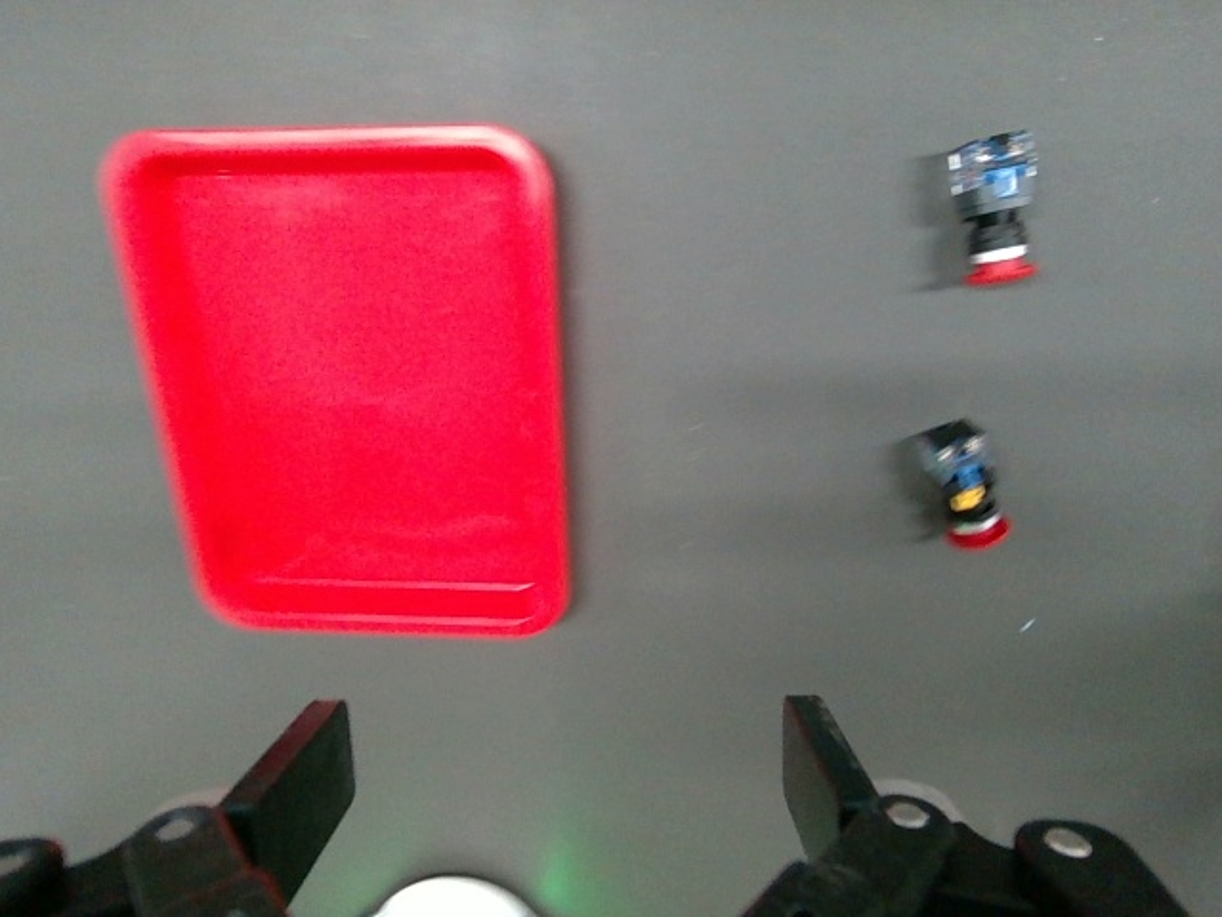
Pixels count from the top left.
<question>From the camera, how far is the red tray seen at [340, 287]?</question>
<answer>47.1 centimeters.</answer>
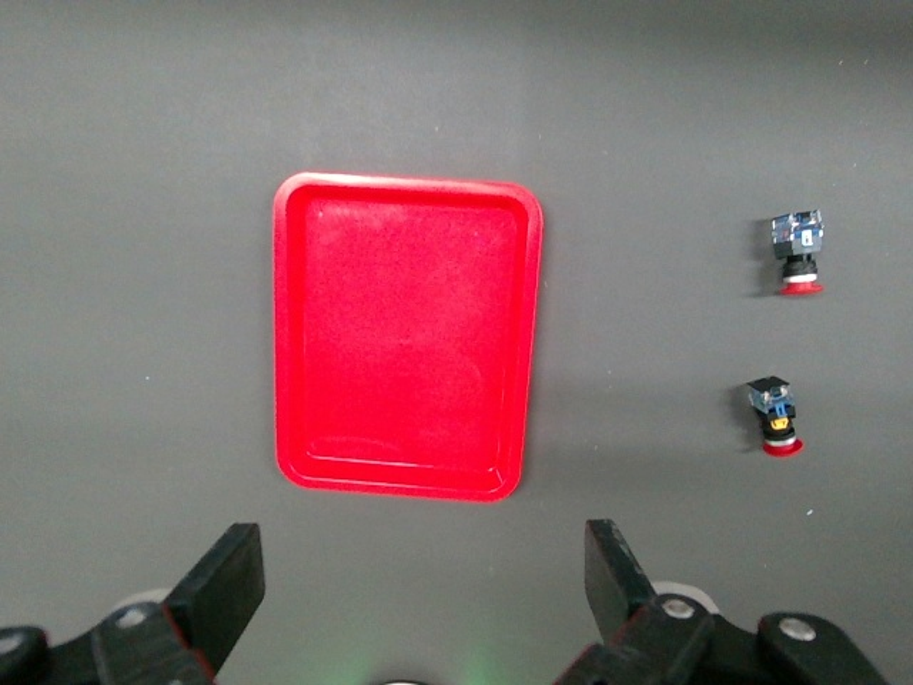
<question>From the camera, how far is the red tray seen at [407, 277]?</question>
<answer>57.5 centimeters.</answer>
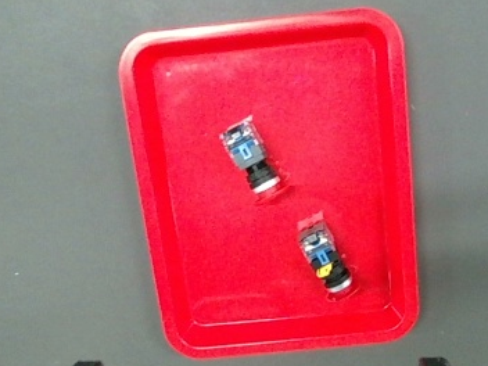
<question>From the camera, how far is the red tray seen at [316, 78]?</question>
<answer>52.2 centimeters.</answer>
